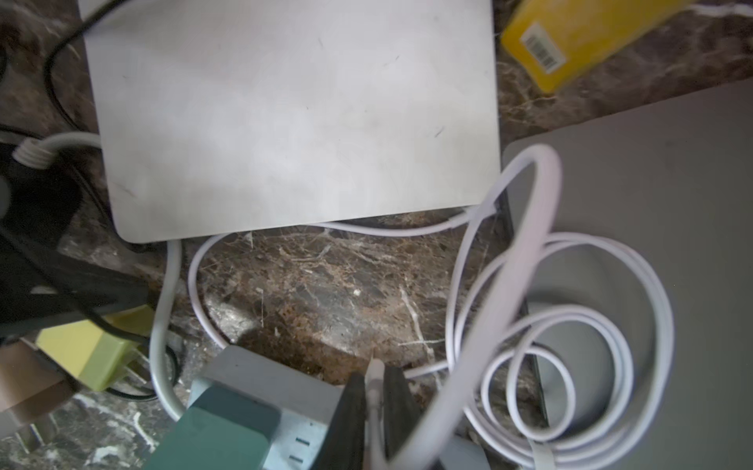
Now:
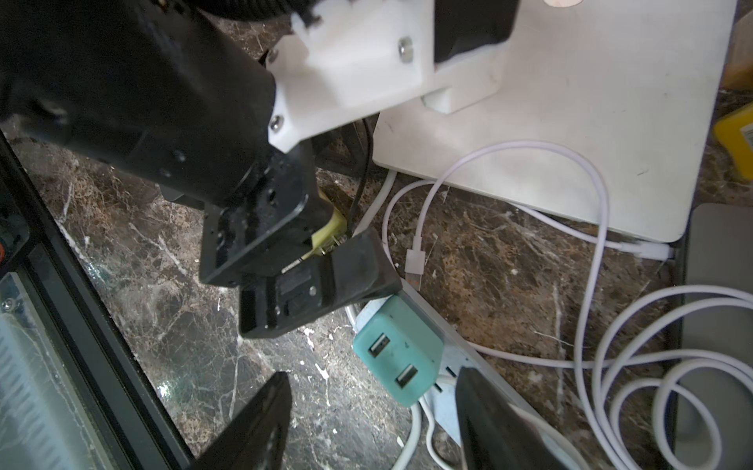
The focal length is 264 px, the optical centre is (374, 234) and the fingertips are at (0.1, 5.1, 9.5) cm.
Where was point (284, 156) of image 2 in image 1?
out of view
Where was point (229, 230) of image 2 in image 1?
out of view
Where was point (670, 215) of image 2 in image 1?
[483, 167]
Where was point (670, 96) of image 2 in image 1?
[441, 19]
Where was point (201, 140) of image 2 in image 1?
out of view
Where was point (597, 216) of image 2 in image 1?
[411, 204]
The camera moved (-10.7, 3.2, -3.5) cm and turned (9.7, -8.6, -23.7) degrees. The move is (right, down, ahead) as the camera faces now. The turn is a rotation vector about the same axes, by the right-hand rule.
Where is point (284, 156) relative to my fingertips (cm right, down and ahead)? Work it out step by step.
Same point in image 1: out of view, so can't triangulate
Depth ≈ 9.4 cm
Right of the camera ≈ -3.2 cm
Down from the camera ≈ -2.6 cm
From the fingertips = (right, down, depth) − fingertips = (-3.2, -2.6, 9.4) − (0.1, 5.1, 9.5) = (-3.3, -7.7, -0.1) cm
If I closed now, would that point be between the fingertips? no
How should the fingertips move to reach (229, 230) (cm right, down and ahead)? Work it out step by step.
Same point in image 1: out of view, so can't triangulate
Depth ≈ 10.3 cm
Right of the camera = (x − centre x) × depth / focal length = (229 − 374) × 10.3 / 264 = -5.7 cm
Down from the camera = (y − centre y) × depth / focal length = (230 − 234) × 10.3 / 264 = -0.2 cm
From the fingertips = (right, down, depth) − fingertips = (-5.7, -0.2, 10.3) − (0.1, 5.1, 9.5) = (-5.8, -5.3, 0.8) cm
If I closed now, would that point be between the fingertips? no
